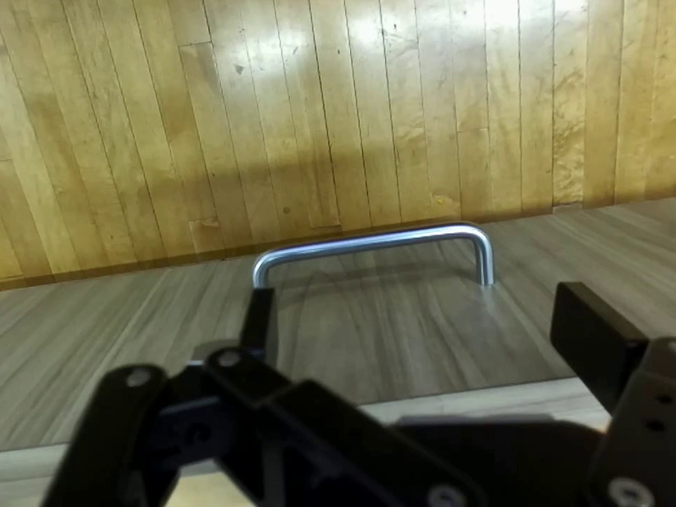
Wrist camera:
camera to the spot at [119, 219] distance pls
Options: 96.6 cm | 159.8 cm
96.6 cm

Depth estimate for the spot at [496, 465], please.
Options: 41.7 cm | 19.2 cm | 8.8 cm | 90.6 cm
8.8 cm

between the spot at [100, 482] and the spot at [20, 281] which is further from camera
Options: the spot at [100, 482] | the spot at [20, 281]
the spot at [20, 281]

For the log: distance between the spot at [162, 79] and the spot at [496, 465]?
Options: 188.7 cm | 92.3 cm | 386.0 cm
92.3 cm

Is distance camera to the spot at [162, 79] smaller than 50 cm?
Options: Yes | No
No

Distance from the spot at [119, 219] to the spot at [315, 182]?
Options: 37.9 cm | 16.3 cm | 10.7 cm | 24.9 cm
37.9 cm

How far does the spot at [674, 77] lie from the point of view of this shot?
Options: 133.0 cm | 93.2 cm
93.2 cm

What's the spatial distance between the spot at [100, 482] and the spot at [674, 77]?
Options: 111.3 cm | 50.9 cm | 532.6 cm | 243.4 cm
111.3 cm

